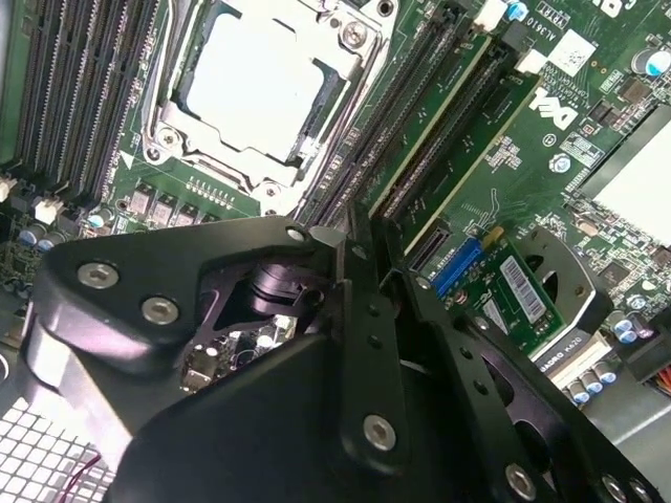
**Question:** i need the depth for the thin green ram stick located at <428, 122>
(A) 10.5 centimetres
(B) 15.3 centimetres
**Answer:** B

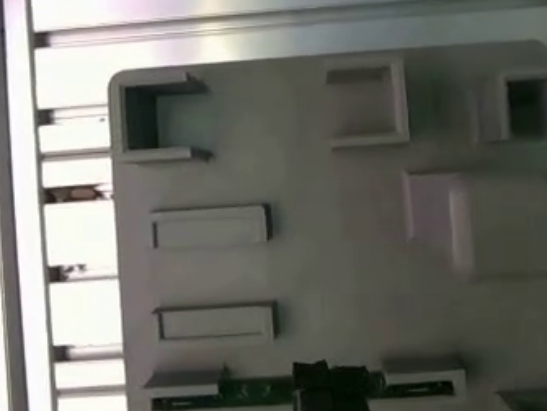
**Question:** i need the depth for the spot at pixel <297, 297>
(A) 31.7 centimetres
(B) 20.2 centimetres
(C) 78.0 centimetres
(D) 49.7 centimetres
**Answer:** A

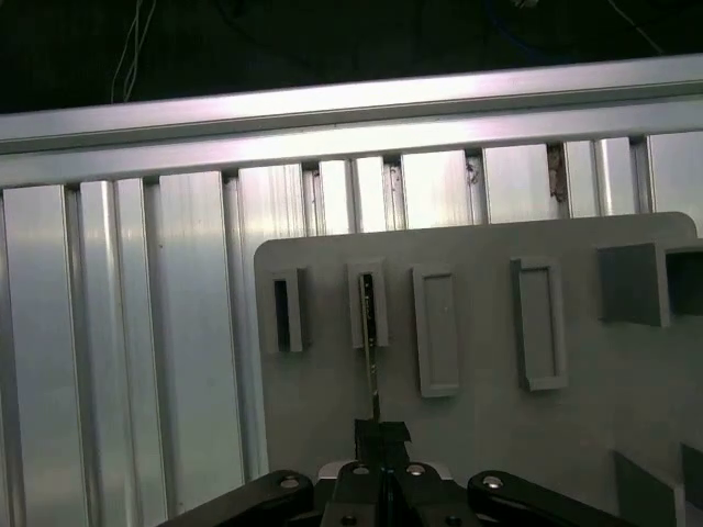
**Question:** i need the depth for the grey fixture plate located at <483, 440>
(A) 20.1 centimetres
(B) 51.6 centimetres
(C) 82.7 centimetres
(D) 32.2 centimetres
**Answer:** A

